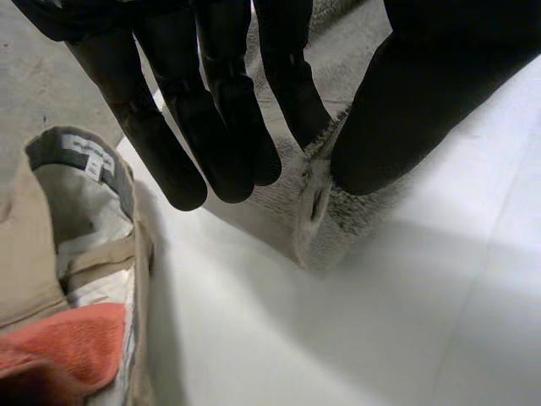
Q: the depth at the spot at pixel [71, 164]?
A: Looks like 13.1 in.
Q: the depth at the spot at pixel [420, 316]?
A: Looks like 5.1 in.
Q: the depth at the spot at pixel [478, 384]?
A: Looks like 4.3 in.
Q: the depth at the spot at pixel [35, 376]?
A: Looks like 6.6 in.
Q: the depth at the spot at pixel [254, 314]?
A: Looks like 7.0 in.
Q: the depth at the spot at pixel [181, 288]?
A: Looks like 8.8 in.
